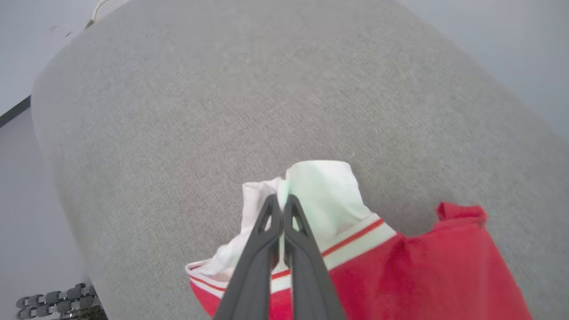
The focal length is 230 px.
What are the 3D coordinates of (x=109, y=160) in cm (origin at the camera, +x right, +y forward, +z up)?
(-20.4, 25.7, -0.1)

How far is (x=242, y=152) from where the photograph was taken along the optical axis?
0.230 m

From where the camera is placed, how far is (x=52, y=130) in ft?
0.951

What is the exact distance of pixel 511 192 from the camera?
0.201 metres

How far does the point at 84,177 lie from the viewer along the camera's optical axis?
0.262 m

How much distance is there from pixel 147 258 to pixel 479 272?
276 millimetres

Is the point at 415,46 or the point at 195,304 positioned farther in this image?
the point at 415,46

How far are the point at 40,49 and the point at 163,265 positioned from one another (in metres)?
0.957

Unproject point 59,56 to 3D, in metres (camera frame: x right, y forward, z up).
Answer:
(-0.344, 0.326, 0.158)

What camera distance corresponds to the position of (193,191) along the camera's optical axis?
0.226m

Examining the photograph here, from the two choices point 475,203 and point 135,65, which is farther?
point 135,65

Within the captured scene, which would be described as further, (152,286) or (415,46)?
(415,46)

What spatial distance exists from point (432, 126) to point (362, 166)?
8.5 cm

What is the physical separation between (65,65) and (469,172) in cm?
52.5

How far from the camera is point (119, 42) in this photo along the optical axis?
1.017 ft

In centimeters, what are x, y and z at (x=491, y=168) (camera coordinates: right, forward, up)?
(19.2, 21.0, -0.8)

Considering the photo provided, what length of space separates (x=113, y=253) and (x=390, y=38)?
395mm

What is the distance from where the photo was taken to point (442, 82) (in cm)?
24.7

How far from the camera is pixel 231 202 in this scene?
216 millimetres

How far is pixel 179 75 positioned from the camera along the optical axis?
271mm
